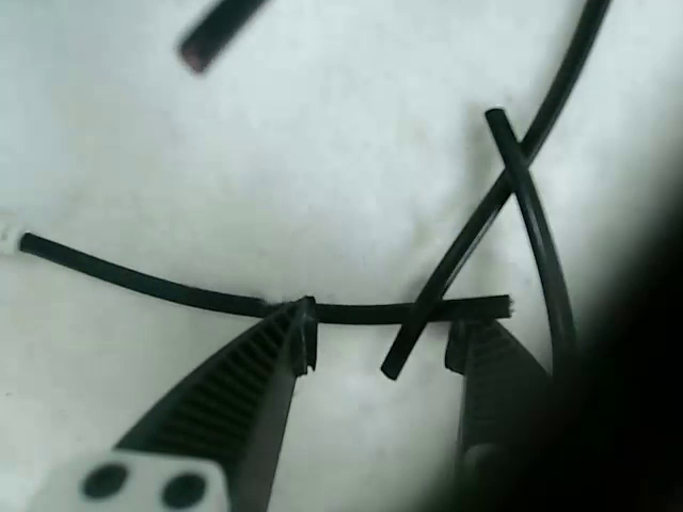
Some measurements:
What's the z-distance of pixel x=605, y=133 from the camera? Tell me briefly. Looking through the camera, pixel x=605, y=133 is about 107 mm away.
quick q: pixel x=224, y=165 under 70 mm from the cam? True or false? False.
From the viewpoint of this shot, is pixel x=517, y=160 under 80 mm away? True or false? False.
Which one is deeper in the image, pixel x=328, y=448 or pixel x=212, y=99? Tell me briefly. Of the pair pixel x=212, y=99 and pixel x=328, y=448, the one farther out is pixel x=328, y=448.
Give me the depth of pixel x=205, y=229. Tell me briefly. The depth of pixel x=205, y=229 is 136 mm.
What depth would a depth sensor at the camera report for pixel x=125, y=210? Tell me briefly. The depth of pixel x=125, y=210 is 140 mm.
